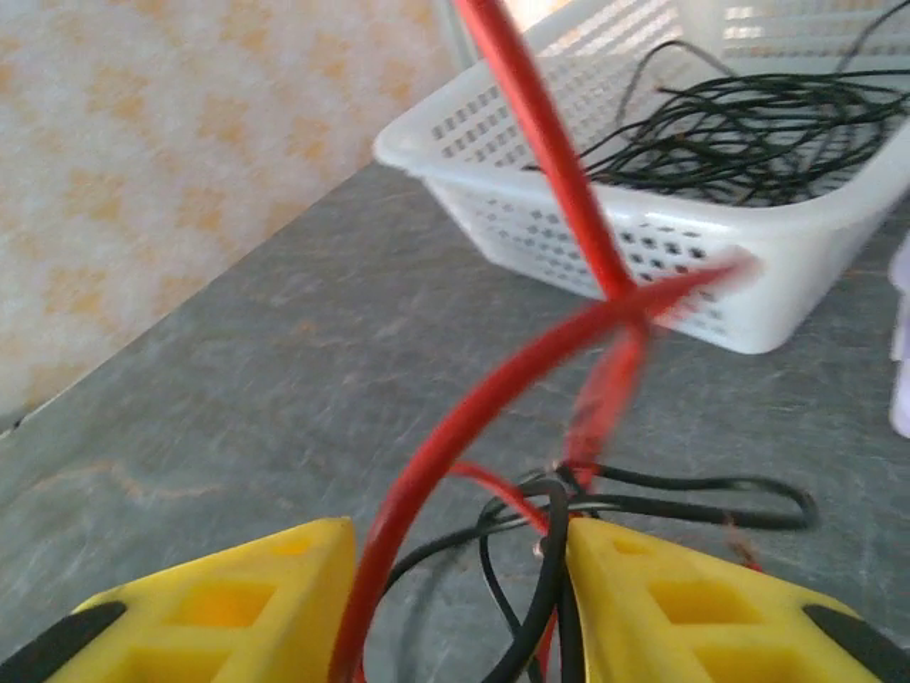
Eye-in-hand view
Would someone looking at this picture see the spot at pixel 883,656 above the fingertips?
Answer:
no
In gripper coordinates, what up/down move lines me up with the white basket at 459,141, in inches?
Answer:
up by 1.1
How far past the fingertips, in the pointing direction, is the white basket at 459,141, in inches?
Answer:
12.1
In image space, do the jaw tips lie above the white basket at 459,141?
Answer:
no
